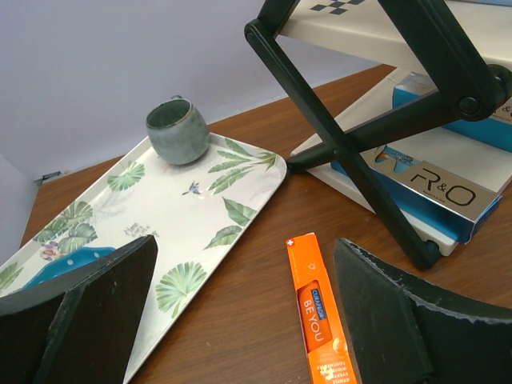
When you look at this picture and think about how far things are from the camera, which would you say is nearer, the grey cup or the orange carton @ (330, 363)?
Pretty sure it's the orange carton.
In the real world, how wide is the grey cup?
I'd say 9.0 centimeters.
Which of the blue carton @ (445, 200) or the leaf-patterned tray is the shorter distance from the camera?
It's the blue carton.
